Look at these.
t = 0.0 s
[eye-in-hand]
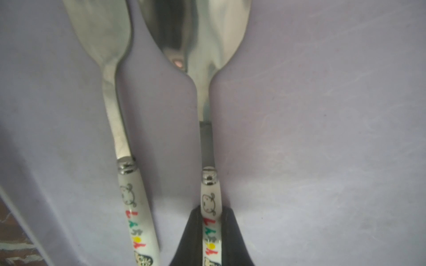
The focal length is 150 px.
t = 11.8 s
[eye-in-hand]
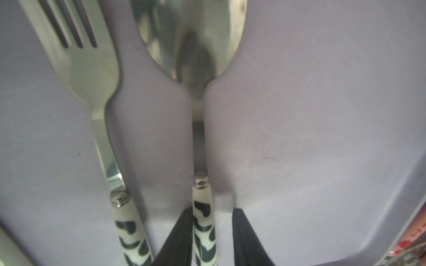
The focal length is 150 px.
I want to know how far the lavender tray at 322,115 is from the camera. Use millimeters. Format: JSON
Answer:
{"value_mm": 75}
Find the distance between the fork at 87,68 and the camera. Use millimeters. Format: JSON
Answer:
{"value_mm": 54}
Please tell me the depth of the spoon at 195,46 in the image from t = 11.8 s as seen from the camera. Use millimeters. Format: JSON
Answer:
{"value_mm": 55}
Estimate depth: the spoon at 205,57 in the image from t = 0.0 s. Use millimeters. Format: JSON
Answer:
{"value_mm": 60}
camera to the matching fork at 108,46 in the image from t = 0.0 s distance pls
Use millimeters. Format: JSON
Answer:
{"value_mm": 59}
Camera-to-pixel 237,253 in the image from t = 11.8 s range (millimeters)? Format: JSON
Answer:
{"value_mm": 76}
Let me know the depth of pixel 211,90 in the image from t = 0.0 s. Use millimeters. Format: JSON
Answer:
{"value_mm": 65}
